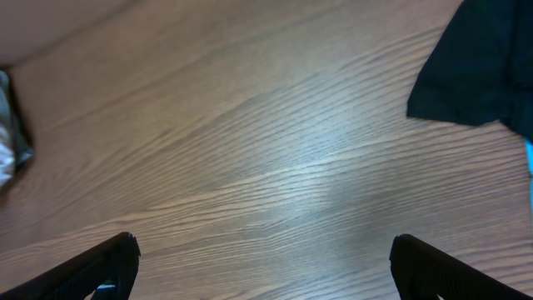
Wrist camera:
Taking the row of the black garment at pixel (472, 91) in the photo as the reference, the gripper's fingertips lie below it.
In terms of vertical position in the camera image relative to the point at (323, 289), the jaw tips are further up.
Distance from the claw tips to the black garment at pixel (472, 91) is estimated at 14.6 inches.
